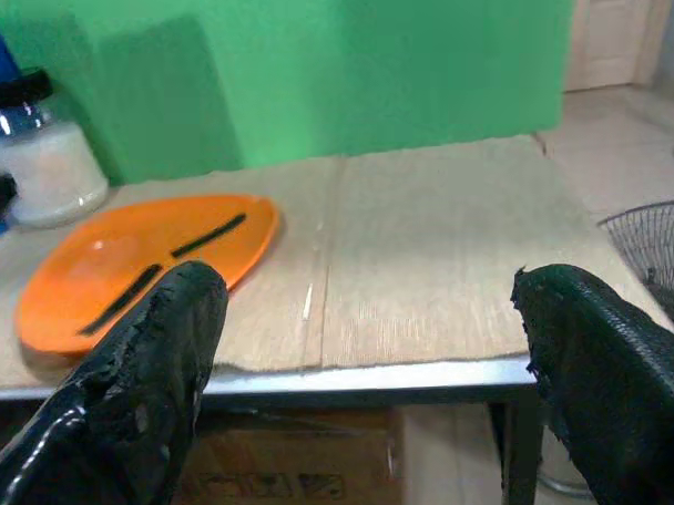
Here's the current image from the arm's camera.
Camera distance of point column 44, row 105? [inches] 20 inches
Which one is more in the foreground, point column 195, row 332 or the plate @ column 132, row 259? point column 195, row 332
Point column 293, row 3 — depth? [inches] 19 inches
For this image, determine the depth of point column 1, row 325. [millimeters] 396 millimeters
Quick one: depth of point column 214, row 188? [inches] 22 inches
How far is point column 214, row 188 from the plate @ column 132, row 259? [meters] 0.16 meters
